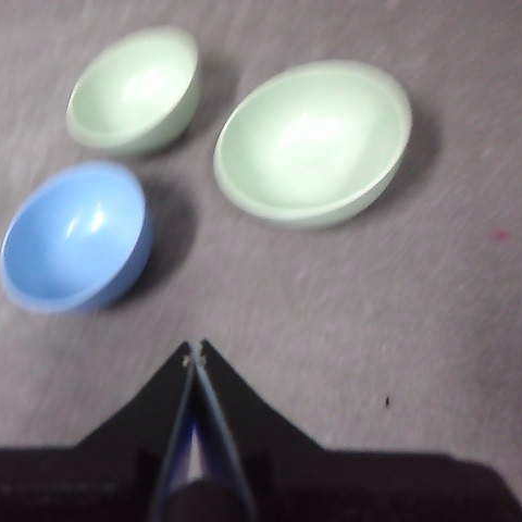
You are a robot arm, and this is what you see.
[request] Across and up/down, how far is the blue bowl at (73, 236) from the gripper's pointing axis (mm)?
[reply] 114 mm left / 75 mm down
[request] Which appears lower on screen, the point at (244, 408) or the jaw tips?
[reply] The point at (244, 408)
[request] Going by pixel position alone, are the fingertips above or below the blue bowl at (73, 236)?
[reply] Below
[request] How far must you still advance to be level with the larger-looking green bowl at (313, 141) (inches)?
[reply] 11.8 in
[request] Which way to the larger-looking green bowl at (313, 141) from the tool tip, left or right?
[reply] Right
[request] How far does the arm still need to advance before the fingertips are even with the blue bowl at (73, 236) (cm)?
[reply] 32.4 cm
